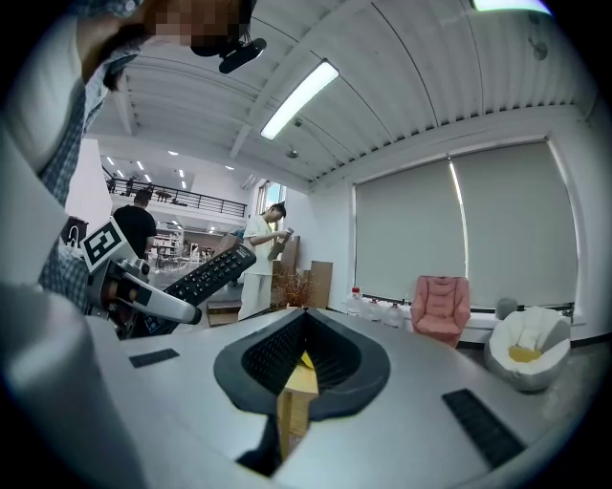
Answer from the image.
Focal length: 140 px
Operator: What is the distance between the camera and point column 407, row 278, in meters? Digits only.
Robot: 1.85
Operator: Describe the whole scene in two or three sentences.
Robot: The camera looks out over a gripper with dark, textured jaws, while a person on the left works with a second gripper that holds a dark remote control with many buttons. Behind them, one person in light clothes stands looking at something in their hands, and another in a black top is further left. The room has a white ribbed ceiling with strip lights, large pale window blinds, a pink chair and a rounded white seat with a yellow patch.
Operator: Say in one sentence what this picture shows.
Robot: A wide-angle view from a gripper shows its dark jaws in front, a dark remote control held in another gripper on the left, and a large bright room with people in the background.
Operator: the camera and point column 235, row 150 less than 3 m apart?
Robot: Yes.
